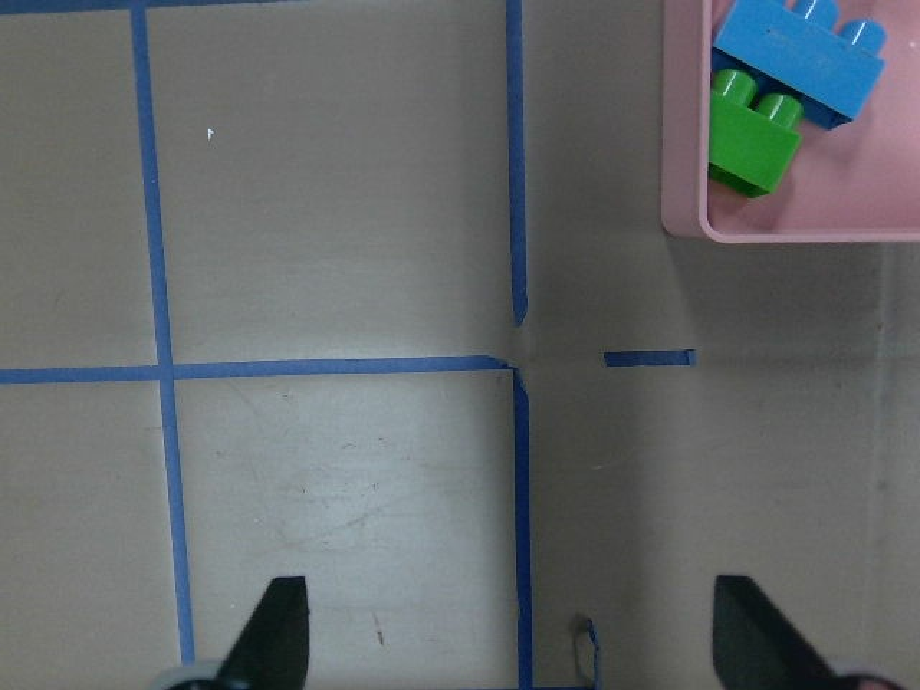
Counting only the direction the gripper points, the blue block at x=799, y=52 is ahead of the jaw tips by 254 mm.
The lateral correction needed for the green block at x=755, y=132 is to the right.
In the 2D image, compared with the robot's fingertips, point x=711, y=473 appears higher.
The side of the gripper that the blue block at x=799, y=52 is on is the right.
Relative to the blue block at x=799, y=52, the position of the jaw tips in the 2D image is lower.
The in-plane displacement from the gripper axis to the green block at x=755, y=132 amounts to 158 mm right and 157 mm up.
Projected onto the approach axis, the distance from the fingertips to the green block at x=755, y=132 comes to 254 mm.
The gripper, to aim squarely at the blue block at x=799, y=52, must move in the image up.
